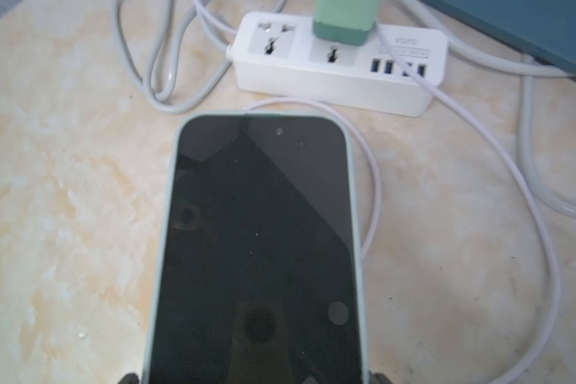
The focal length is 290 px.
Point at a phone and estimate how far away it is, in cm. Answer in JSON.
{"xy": [256, 380], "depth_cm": 8.0}
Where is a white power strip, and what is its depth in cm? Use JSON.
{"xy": [284, 62], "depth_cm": 21.7}
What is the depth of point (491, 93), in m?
0.217
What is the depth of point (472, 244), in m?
0.191
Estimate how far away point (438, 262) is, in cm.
19.1
